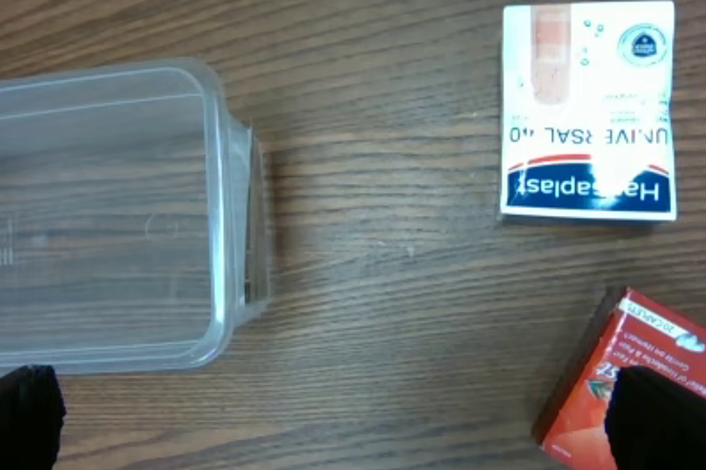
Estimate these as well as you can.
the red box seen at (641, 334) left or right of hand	Right
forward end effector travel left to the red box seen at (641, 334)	14 centimeters
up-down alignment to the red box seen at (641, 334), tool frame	10 centimeters down
